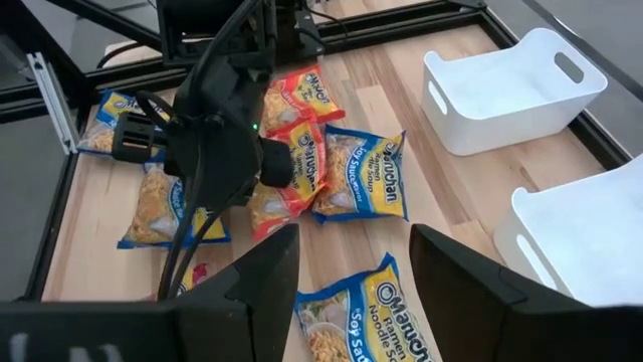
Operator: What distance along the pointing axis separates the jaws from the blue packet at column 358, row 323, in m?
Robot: Approx. 0.143 m.
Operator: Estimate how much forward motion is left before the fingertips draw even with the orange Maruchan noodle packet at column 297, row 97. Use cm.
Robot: The orange Maruchan noodle packet at column 297, row 97 is 40.2 cm ahead.
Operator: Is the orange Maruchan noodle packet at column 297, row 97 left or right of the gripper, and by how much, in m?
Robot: Something like 0.053 m to the left.
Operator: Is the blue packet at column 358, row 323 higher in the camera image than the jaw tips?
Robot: No.
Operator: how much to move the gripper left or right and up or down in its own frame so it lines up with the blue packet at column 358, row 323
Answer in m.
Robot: The sideways and vertical offset from the gripper's axis to the blue packet at column 358, row 323 is 0.019 m to the right and 0.174 m down.
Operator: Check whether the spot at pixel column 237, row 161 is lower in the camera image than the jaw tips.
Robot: No.
